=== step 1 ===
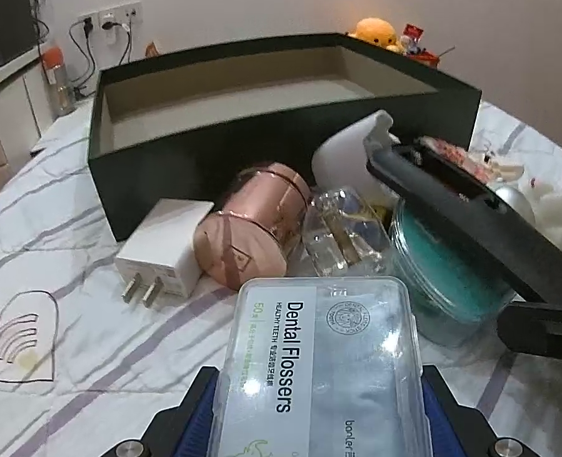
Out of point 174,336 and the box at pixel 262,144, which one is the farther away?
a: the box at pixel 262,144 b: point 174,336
a: the box at pixel 262,144
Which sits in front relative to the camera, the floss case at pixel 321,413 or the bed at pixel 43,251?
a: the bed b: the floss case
b: the floss case
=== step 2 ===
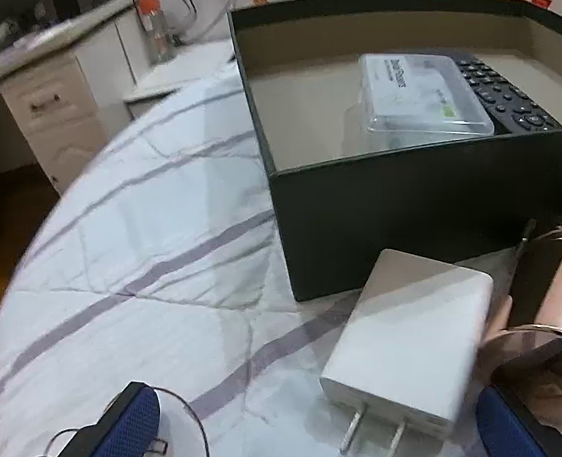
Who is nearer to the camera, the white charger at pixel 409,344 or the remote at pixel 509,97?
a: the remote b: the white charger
b: the white charger
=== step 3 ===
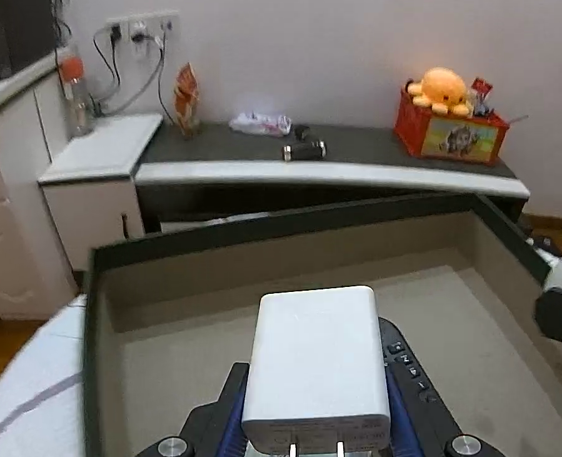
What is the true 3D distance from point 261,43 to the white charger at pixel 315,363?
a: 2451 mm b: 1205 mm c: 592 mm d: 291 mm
b: 1205 mm
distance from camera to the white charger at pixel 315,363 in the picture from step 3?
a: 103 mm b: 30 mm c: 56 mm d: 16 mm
a: 103 mm
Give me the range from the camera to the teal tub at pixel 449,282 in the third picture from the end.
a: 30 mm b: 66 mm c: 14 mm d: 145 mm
d: 145 mm
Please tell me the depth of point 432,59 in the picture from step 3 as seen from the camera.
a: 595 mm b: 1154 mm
b: 1154 mm
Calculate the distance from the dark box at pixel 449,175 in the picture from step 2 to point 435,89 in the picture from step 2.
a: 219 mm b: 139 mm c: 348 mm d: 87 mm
d: 87 mm
